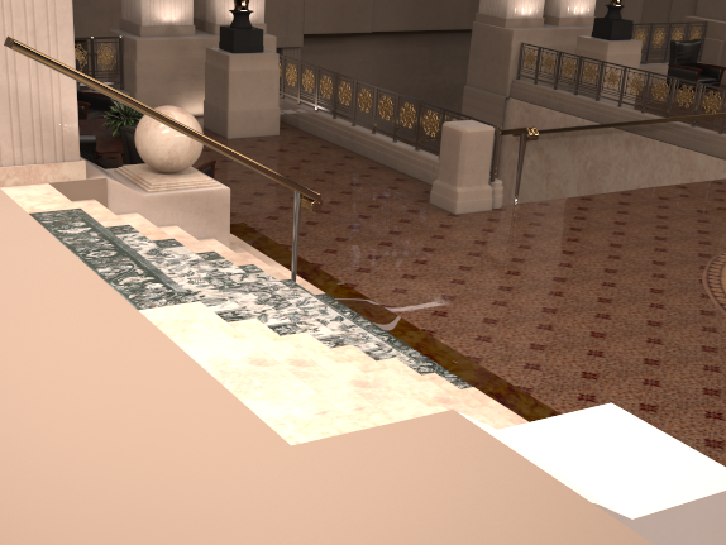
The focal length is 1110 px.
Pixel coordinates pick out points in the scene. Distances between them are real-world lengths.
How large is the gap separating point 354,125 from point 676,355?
21.1 feet

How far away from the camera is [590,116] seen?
1601 centimetres

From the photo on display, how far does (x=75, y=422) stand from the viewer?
4256mm

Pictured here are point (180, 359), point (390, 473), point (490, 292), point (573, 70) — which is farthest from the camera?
point (573, 70)

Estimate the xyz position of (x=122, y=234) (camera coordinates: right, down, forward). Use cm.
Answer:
(-151, -23, 703)

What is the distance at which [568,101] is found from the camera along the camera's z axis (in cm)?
1635

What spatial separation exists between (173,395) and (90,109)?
360 inches

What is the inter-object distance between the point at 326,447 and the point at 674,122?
11.7 metres

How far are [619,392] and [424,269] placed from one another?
2552mm

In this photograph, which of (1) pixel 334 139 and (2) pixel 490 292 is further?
(1) pixel 334 139

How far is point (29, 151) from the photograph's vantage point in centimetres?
746

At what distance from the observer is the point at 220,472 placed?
396 centimetres

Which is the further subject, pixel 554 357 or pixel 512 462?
pixel 554 357

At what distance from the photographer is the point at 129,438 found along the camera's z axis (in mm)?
4162

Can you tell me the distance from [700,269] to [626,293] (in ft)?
3.55

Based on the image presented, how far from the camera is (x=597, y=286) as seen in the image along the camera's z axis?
922 cm

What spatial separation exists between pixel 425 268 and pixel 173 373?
4860 millimetres

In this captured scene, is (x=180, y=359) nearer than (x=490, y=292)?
Yes

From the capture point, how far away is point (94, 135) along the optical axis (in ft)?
34.3

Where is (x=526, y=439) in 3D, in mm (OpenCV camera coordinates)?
(695, 707, 4702)

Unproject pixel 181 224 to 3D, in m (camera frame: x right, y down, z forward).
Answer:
(-1.32, -0.34, 8.18)

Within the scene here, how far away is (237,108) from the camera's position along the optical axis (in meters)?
13.6

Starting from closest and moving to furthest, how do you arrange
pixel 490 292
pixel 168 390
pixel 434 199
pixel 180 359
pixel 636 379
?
pixel 168 390 → pixel 180 359 → pixel 636 379 → pixel 490 292 → pixel 434 199
